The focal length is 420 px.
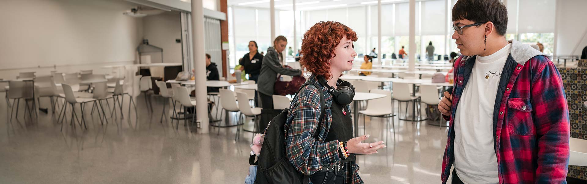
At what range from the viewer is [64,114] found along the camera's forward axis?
7789 millimetres

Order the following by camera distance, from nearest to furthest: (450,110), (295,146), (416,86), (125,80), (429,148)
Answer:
(295,146) < (450,110) < (429,148) < (416,86) < (125,80)

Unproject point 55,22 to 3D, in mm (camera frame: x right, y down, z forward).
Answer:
(-5623, -1631, 10031)

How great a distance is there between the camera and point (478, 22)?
5.39ft

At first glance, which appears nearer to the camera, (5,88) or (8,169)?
(8,169)

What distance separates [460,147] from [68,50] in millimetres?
10954

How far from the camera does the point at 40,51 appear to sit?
9.41 m

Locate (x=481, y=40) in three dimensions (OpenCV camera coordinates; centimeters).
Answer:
(74, -20, 166)

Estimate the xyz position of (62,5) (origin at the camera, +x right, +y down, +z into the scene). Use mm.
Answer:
(-5641, -2092, 10344)

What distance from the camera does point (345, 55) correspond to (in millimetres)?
1782

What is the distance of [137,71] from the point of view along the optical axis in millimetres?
13453

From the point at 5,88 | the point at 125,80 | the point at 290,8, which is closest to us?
the point at 5,88

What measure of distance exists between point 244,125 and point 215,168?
8.54ft

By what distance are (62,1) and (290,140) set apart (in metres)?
10.6

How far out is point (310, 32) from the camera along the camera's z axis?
5.80 ft

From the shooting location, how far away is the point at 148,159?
5.34 m

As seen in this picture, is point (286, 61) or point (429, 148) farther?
point (286, 61)

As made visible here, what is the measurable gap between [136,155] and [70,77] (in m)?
5.60

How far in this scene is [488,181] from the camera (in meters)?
1.70

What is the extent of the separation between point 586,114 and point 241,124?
16.2 ft

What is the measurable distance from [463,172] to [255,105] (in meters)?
6.01

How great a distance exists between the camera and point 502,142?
1613 millimetres

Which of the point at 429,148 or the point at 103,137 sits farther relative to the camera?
the point at 103,137
